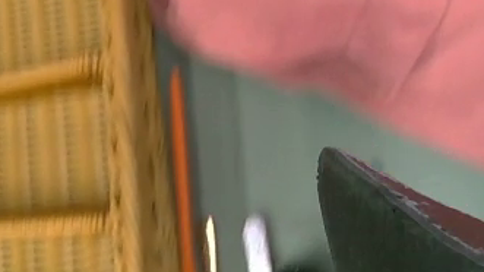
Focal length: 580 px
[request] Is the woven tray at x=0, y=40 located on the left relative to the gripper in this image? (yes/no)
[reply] yes
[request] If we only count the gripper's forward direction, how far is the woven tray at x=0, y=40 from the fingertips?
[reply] 8 inches more.
